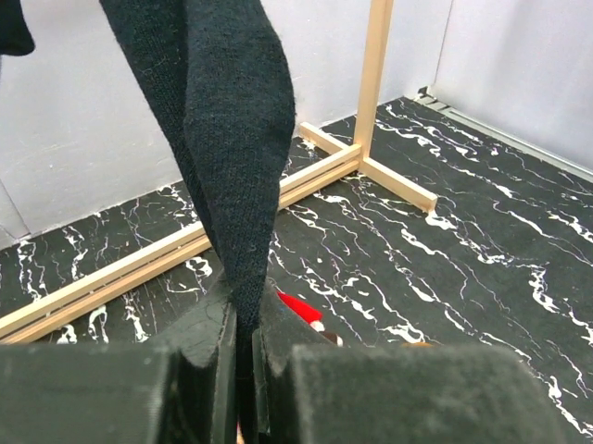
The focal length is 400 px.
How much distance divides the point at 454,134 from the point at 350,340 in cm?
45.8

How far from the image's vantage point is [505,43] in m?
0.714

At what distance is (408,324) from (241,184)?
1.238 ft

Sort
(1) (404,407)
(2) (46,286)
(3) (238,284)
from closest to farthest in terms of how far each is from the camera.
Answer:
1. (1) (404,407)
2. (3) (238,284)
3. (2) (46,286)

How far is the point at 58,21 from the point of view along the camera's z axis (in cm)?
42.5

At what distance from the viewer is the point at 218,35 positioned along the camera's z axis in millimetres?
96

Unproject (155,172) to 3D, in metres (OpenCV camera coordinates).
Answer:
(-0.215, -0.076, 0.591)

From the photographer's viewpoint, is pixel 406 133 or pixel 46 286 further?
pixel 406 133

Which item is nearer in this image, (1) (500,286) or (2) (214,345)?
(2) (214,345)

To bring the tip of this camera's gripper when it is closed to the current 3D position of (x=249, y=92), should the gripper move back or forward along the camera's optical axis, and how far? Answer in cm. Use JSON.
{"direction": "back", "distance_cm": 5.0}

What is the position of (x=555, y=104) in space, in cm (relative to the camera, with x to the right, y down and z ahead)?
(41.3, -18.9, 68.9)

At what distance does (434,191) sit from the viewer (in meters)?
0.600

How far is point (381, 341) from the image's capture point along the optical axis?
417 millimetres

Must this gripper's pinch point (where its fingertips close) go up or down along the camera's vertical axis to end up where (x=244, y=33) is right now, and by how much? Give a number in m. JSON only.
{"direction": "up", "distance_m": 0.065}

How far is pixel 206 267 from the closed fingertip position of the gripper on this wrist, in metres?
0.355

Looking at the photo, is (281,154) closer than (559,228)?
Yes

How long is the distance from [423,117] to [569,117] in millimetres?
216

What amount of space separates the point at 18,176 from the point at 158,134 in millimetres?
193

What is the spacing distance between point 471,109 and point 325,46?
334mm

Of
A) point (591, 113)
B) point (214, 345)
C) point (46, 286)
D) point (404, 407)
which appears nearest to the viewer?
point (404, 407)

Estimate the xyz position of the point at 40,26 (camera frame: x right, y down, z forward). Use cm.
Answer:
(-28.6, -22.0, 41.7)

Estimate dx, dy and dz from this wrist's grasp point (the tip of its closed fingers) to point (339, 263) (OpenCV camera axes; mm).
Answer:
(70, 31, 349)

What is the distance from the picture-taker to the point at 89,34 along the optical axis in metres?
0.449

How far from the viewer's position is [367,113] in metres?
0.573

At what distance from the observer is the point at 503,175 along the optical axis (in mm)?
630

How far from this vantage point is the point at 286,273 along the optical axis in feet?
1.584

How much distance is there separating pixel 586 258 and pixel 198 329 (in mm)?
556
